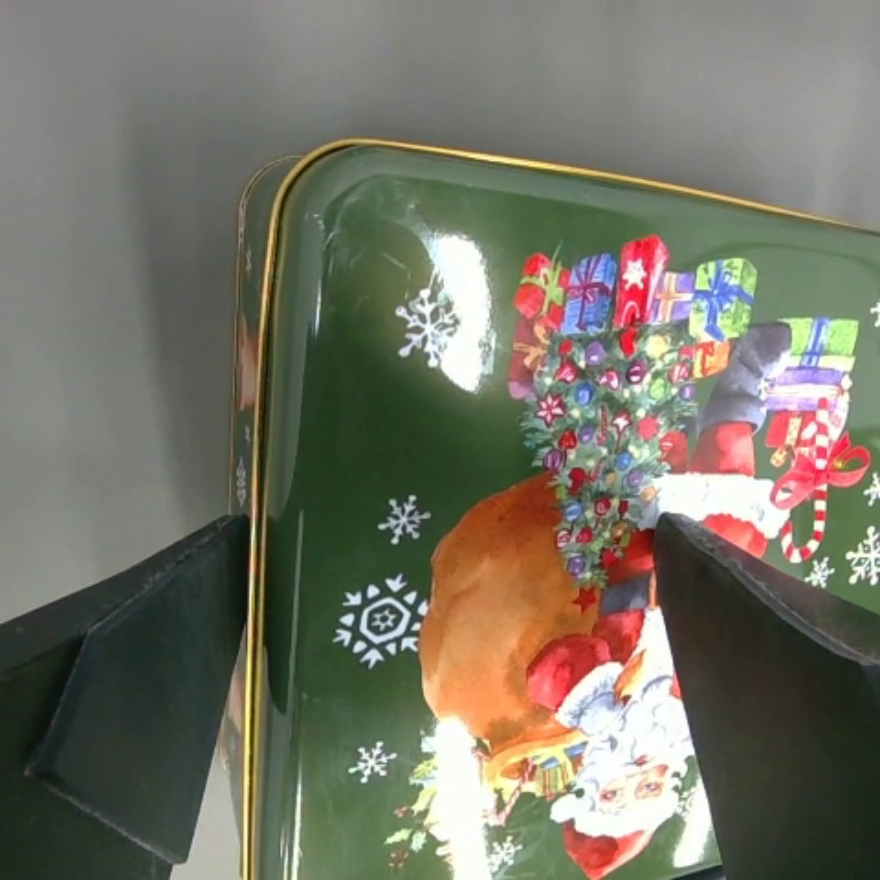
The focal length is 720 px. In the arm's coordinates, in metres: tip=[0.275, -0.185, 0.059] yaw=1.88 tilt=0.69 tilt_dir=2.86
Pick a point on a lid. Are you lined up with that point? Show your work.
Lid: pixel (521, 358)
Spot straight below the gripper: (452, 533)
Gap right in the picture ≈ 0.007 m
Gap up in the picture ≈ 0.039 m
Picture right, in the arm's axes = (cos(yaw), sin(yaw)) = (cos(1.88), sin(1.88)) = (-0.304, 0.953)
Picture up, in the arm's axes = (-sin(yaw), cos(yaw)) = (-0.953, -0.304)
Move = gap right · picture right + gap up · picture up = 0.007 · (-0.304, 0.953) + 0.039 · (-0.953, -0.304) = (-0.039, -0.005) m
Target = tip + move = (0.275, -0.185) + (-0.039, -0.005) = (0.236, -0.190) m
Length of the move = √((-0.039)² + (-0.005)²) = 0.039 m
Lined up (within 0.02 m)? 0.039 ≥ 0.02, so no
